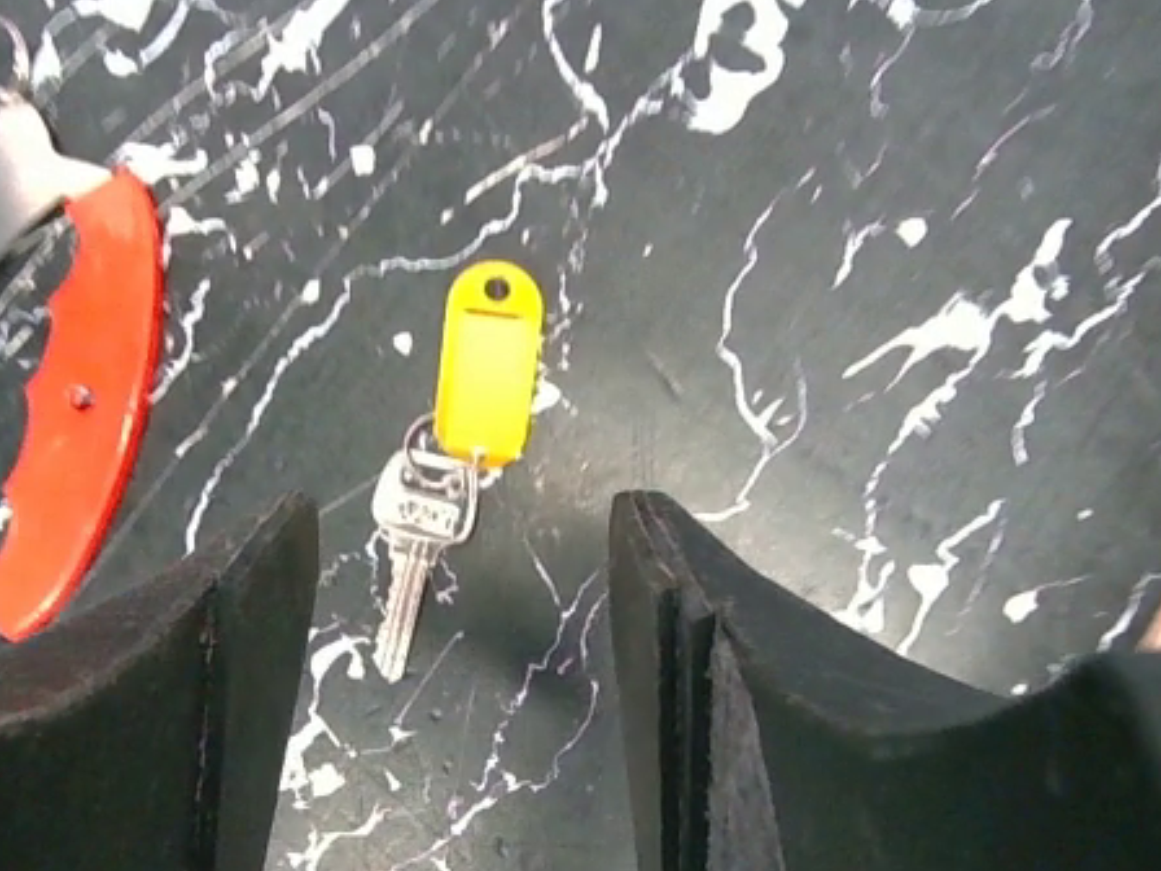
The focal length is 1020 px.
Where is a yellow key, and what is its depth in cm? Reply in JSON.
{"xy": [496, 304], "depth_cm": 23.5}
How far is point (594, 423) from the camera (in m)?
0.24
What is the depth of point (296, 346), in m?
0.25
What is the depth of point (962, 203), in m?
0.24
